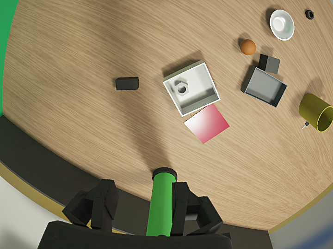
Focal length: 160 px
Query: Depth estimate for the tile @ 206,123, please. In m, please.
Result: 0.448 m
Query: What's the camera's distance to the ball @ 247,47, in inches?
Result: 11.9 in
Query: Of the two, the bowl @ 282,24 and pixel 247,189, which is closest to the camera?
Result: the bowl @ 282,24
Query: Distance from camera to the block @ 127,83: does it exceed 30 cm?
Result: yes
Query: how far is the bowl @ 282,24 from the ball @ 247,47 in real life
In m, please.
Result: 0.145 m
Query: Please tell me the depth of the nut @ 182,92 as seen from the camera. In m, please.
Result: 0.392 m
